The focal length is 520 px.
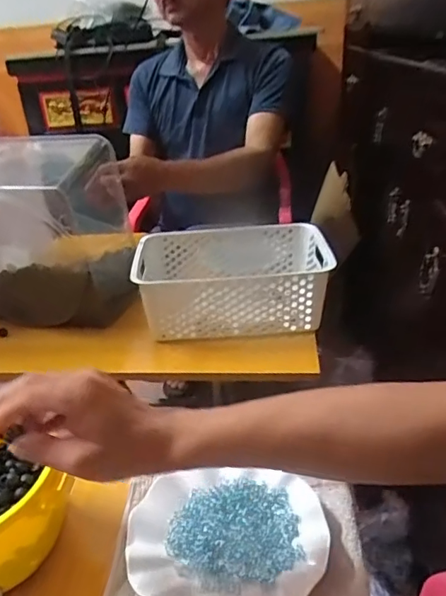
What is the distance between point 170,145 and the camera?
5.127ft

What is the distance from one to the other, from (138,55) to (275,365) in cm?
109.5

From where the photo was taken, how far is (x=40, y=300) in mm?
839

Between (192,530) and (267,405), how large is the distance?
171mm

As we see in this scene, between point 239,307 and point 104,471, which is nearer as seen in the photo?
point 104,471

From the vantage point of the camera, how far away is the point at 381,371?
3.364 ft

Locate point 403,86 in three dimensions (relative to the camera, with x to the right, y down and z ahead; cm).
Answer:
(34.6, -40.3, 104.7)

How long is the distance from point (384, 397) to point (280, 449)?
0.291 feet

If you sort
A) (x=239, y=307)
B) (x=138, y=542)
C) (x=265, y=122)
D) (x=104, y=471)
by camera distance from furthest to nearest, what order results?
(x=265, y=122) > (x=239, y=307) > (x=138, y=542) > (x=104, y=471)

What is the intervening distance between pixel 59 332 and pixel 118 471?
1.697 feet

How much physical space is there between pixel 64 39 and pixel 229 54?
2.031ft

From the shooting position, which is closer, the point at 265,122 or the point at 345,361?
the point at 345,361

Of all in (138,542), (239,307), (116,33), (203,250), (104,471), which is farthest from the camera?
(116,33)

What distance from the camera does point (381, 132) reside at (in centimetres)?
131.1

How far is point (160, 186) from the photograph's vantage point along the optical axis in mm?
1112

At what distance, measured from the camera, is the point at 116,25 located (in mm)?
1613

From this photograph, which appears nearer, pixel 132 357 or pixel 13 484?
pixel 13 484

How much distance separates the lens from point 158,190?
1.14m

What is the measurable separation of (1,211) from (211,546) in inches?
43.34

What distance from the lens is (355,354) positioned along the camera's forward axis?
1.03 metres

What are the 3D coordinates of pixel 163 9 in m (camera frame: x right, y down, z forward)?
(-0.134, -0.638, 1.210)

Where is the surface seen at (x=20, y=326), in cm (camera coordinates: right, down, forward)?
(-35.9, 5.2, 90.1)

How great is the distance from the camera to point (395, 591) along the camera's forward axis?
35.46 inches
